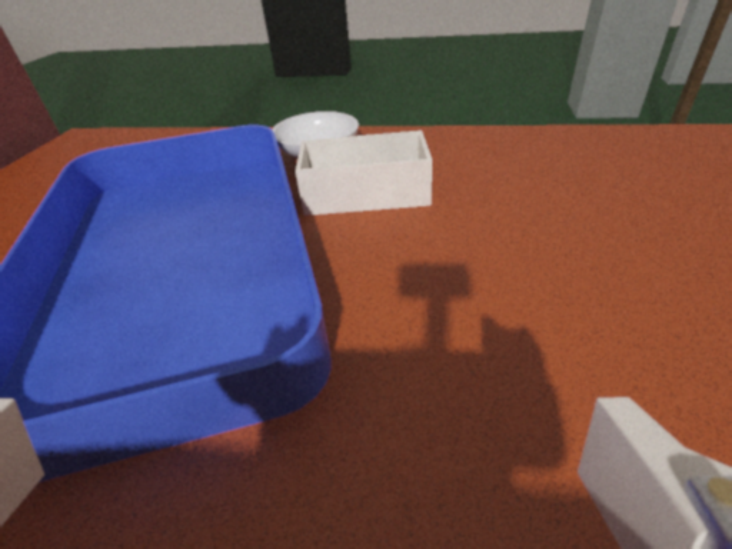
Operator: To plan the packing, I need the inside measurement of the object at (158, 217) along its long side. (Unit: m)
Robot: 0.333 metres.
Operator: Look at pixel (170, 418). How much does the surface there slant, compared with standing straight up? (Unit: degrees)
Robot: 0°.
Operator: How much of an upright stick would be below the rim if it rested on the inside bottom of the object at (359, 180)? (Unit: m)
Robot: 0.041 metres.
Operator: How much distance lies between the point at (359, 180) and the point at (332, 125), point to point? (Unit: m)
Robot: 0.176 metres.
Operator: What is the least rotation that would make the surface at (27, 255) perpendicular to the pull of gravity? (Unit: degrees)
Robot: 90°.
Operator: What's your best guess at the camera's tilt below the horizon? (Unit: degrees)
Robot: 40°.
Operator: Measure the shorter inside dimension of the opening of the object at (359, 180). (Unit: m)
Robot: 0.060 metres.
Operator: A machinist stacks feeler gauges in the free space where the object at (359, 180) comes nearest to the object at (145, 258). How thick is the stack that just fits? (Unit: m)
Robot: 0.009 metres.
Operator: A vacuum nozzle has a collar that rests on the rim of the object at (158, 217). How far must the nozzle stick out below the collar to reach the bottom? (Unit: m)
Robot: 0.042 metres.
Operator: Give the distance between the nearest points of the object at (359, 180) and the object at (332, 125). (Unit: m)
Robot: 0.020 metres.
